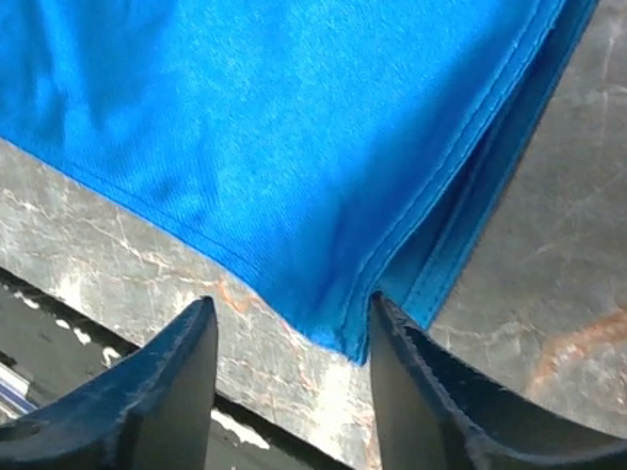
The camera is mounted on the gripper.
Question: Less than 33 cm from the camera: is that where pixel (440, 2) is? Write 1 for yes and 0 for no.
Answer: 1

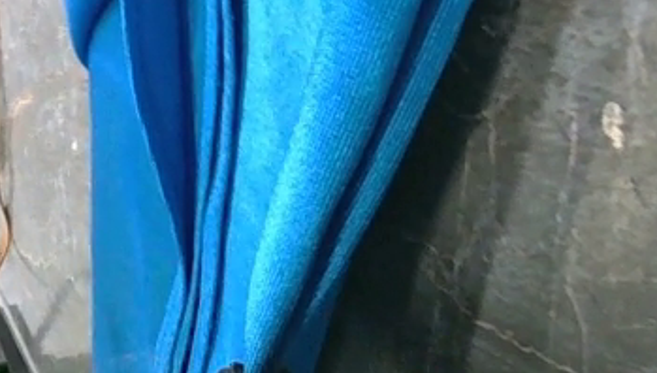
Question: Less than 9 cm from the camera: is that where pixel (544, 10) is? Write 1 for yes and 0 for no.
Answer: 0

